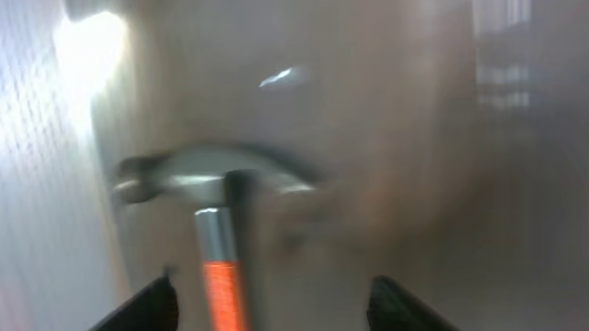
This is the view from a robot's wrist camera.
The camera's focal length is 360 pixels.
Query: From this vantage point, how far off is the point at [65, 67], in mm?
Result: 131 mm
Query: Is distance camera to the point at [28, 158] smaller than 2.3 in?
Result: no
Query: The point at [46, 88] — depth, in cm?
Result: 13.1 cm
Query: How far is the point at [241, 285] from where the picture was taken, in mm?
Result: 137 mm
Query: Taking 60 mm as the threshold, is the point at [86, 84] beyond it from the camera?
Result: yes
